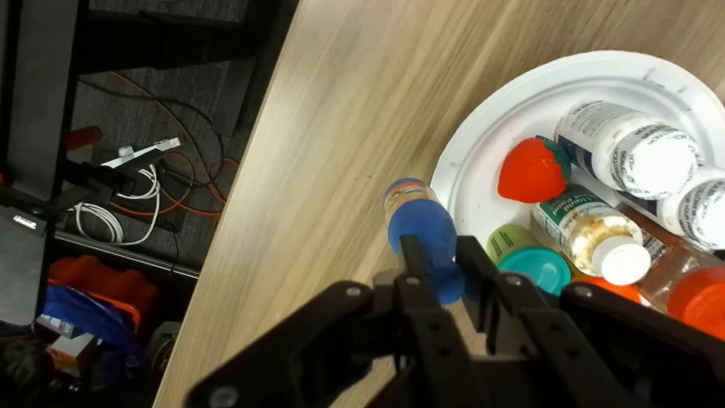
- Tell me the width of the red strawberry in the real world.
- 0.041 meters.
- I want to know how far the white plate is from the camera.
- 0.283 meters.
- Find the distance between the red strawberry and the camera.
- 0.271 meters.
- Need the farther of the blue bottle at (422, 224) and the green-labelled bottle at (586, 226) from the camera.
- The green-labelled bottle.
